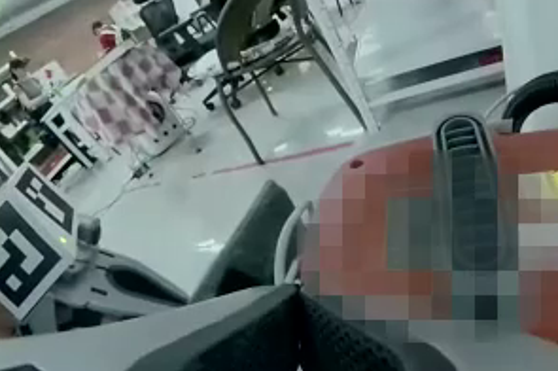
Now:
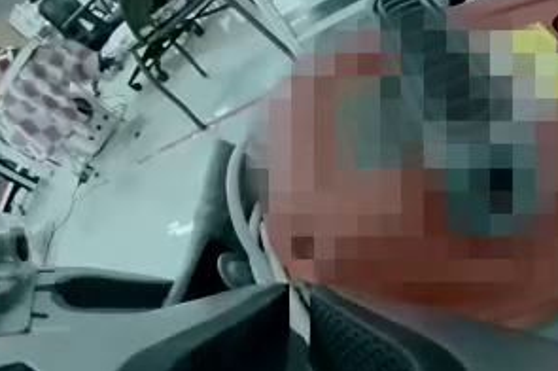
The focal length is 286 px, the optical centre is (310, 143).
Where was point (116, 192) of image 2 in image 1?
[164, 196]
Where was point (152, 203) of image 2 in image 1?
[194, 218]
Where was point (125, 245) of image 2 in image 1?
[158, 248]
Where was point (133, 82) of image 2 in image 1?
[207, 101]
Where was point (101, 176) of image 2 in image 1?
[154, 178]
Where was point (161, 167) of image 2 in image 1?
[213, 187]
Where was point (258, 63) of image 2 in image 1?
[326, 115]
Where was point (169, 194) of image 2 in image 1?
[213, 214]
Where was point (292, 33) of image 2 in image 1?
[365, 97]
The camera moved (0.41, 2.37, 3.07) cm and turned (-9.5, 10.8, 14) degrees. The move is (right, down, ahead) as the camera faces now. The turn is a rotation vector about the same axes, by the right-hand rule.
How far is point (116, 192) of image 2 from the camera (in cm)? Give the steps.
Match in image 1: (164, 196)
Lens distortion: too large to triangulate
Depth ≈ 122.8 cm
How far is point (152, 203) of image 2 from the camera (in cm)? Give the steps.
Match in image 1: (194, 218)
Lens distortion: too large to triangulate
Depth ≈ 102.2 cm
